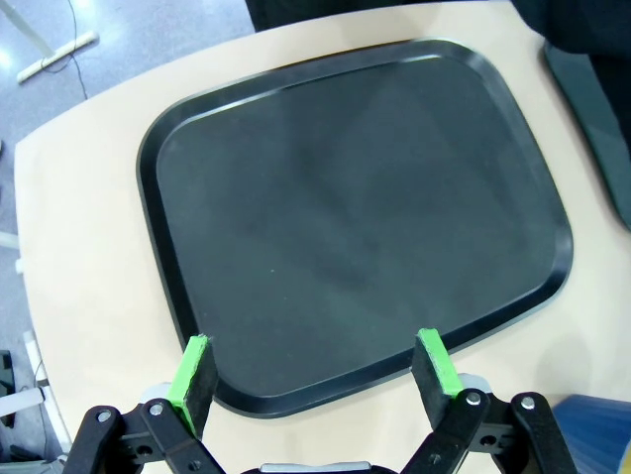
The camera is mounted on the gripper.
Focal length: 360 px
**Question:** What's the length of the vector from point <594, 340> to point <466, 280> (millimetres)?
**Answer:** 172

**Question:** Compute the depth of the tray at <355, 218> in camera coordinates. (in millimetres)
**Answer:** 275

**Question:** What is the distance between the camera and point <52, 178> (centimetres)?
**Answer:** 27.5

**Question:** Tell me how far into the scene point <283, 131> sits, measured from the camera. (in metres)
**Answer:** 0.285

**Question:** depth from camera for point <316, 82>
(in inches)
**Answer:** 11.6

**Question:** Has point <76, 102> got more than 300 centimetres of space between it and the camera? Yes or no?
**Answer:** no

